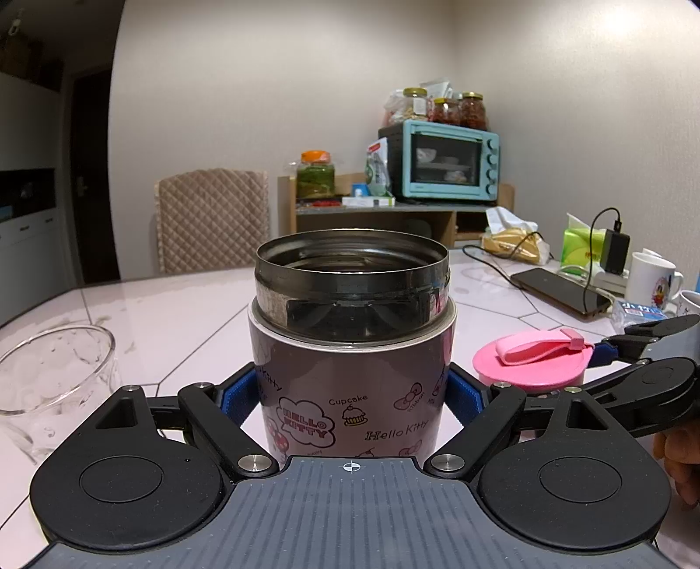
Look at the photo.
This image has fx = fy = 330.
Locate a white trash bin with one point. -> I don't see the white trash bin anywhere in the frame.
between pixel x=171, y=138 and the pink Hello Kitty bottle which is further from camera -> Pixel x=171, y=138.
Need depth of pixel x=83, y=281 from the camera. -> Approx. 226.8 centimetres.
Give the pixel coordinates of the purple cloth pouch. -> I can't answer that: there isn't a purple cloth pouch in the photo.
